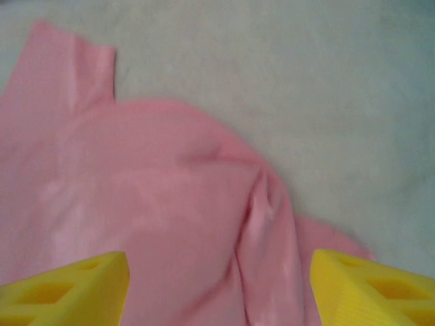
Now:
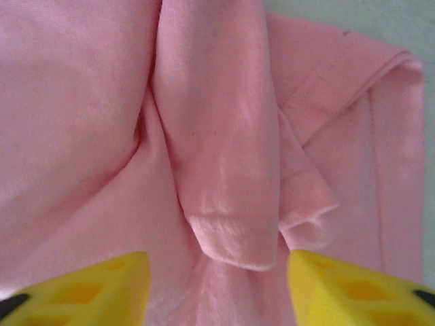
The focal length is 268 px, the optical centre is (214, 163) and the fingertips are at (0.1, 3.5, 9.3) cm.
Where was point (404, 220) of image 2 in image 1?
out of view
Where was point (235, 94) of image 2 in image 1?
[280, 259]
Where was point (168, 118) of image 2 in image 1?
[243, 268]
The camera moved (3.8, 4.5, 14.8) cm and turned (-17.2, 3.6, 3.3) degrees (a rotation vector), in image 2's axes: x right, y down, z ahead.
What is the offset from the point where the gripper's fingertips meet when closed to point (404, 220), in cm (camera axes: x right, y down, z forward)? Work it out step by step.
In image 1: out of view, so can't triangulate
Estimated depth ≈ 14.6 cm
Right of the camera = (x - centre x) × depth / focal length = (404 - 214) × 14.6 / 268 = 10.4 cm
Down from the camera = (y - centre y) × depth / focal length = (220 - 163) × 14.6 / 268 = 3.1 cm
Offset = (right, down, depth) - fingertips = (10.4, 3.1, 14.6) - (0.1, 3.5, 9.3) = (10.3, -0.4, 5.3) cm
Between the fingers? no
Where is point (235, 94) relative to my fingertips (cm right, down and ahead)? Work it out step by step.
In image 1: (280, 259)
Lens distortion: small
Corrected for the turn = (280, 259) rotated by (17.2, -3.6, -3.3) degrees = (262, 171)
Disparity in y = 171 - 94 = 77 px
Pixels from centre = 171 - 163 = 8 px
Depth = (focal length × move down - pixels from centre × move ahead) / disparity = (268 × 4.5 - 8 × 14.8) / 77 = (1206 - 118.4) / 77 = 1087.6 / 77 = 14.1 cm
Right of the camera = (x - centre x) × depth / focal length = (235 - 214) × 14.1 / 268 = 1.1 cm
Down from the camera = (y - centre y) × depth / focal length = (94 - 163) × 14.1 / 268 = -3.6 cm
Offset = (right, down, depth) - fingertips = (1.1, -3.6, 14.1) - (0.1, 3.5, 9.3) = (1.0, -7.1, 4.8) cm
Between the fingers? no
